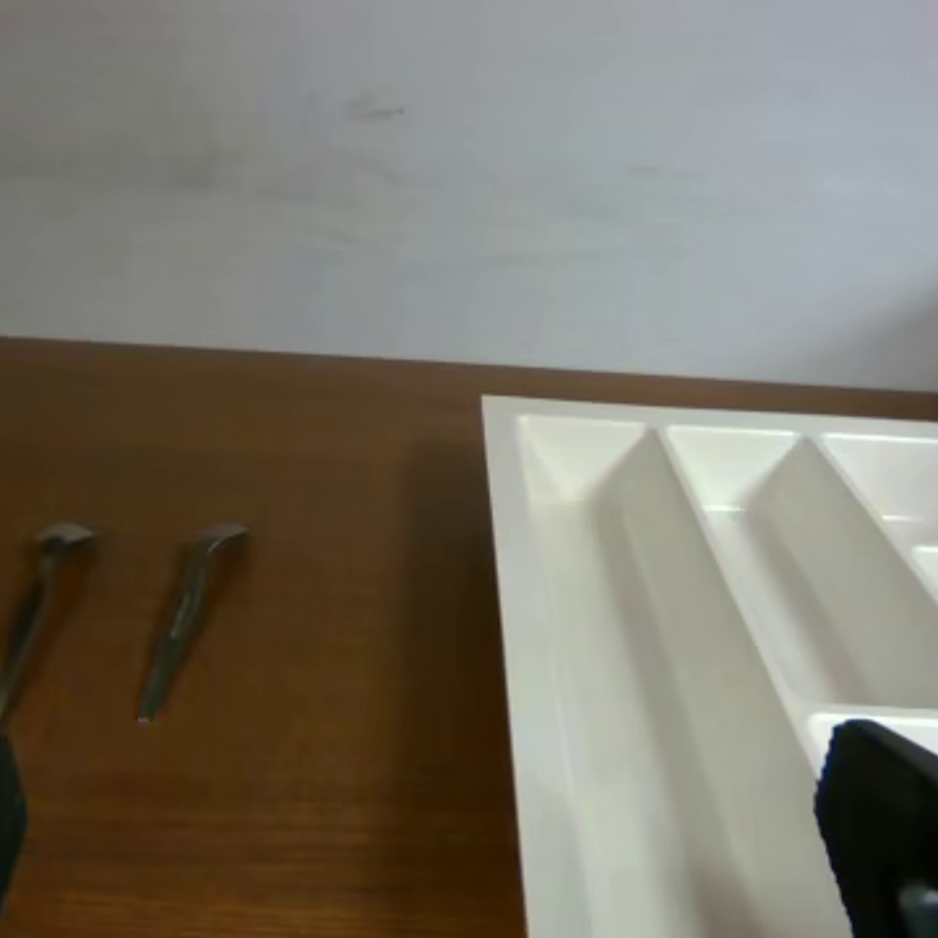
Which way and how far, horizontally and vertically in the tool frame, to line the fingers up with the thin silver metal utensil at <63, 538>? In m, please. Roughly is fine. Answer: left 0.18 / down 0.14
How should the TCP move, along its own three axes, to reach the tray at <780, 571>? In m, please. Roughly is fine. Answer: right 0.18 / down 0.16 / forward 0.29
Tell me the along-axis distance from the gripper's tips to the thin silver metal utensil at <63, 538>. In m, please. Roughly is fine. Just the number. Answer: 0.28
